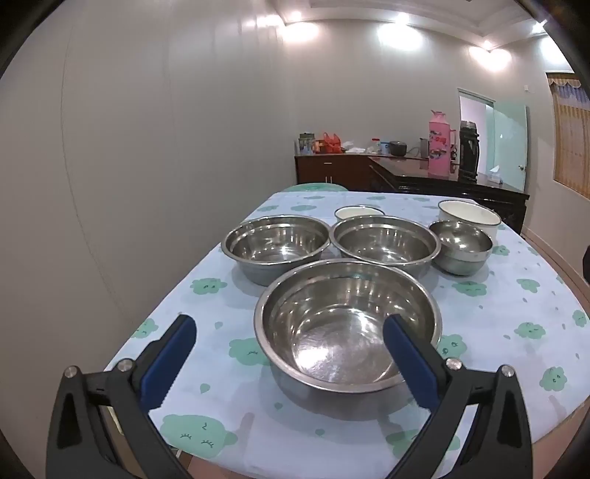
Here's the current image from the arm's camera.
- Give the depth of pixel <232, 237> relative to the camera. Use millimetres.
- Somewhere near 372 mm.
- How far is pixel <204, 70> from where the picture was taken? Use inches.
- I'd say 27.6 in.
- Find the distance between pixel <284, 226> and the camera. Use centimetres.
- Maybe 42.3 cm.
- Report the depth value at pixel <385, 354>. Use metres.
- Roughly 0.201 m from the viewpoint.
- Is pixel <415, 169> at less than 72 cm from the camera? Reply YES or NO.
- NO
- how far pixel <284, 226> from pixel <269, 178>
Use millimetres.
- Approximately 1375 mm.
